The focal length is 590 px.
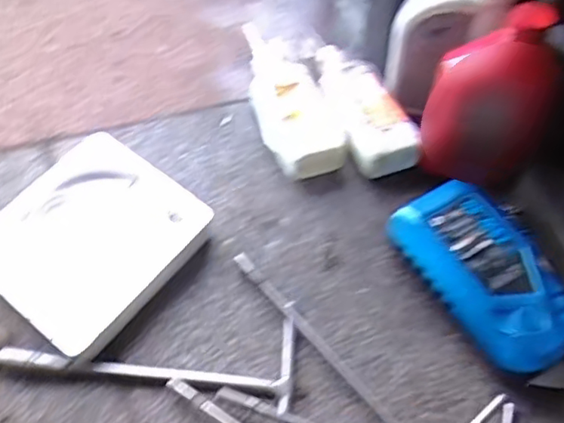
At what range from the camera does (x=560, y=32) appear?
65.1 centimetres

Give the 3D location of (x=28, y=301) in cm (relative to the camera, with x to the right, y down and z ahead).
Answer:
(-28.3, 10.1, 63.3)

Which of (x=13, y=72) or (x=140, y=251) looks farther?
(x=13, y=72)

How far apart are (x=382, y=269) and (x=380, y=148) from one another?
6.08 inches

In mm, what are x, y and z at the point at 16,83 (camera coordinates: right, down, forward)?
(-417, -201, 887)

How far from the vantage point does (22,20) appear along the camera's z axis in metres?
0.957

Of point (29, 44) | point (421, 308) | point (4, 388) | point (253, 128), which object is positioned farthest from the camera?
point (29, 44)

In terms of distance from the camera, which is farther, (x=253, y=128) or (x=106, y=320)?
(x=253, y=128)

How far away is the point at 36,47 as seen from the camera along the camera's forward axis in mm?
926

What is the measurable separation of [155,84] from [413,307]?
48.5 centimetres

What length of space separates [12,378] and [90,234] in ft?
0.606

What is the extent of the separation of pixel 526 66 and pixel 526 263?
209 mm

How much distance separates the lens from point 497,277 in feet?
2.181

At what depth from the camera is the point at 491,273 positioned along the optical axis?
2.190 ft

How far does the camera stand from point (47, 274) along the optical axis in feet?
2.175

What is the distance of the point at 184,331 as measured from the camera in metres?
0.668

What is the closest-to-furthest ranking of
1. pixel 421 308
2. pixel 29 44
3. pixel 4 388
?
pixel 4 388 → pixel 421 308 → pixel 29 44

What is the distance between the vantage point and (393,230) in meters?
0.720

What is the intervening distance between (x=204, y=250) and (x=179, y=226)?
5.4 cm

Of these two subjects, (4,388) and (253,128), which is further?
(253,128)

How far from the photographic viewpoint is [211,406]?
607 mm

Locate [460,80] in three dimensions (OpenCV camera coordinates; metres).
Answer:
(0.195, -0.145, 0.677)

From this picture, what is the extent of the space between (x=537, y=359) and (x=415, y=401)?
0.127 meters
